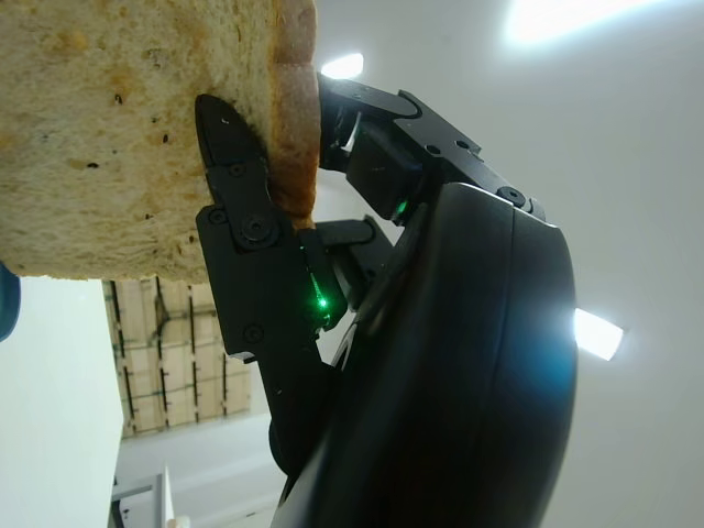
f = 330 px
The spot at (165, 440) sits three hundred one centimetres from the camera.
Looking through the camera, the spot at (268, 473) is about three hundred forty-eight centimetres away.
The camera is separated from the spot at (125, 463) by two hundred ninety centimetres.
The spot at (189, 371) lies at a distance from the spot at (147, 355) of about thirty-seven centimetres.
The straight-line distance between the spot at (196, 437) and the spot at (125, 463) is sixty centimetres.
The estimated depth of the spot at (189, 371) from the camera is two hundred ninety-five centimetres.
The camera's distance to the spot at (213, 442) comes out to three hundred nineteen centimetres.
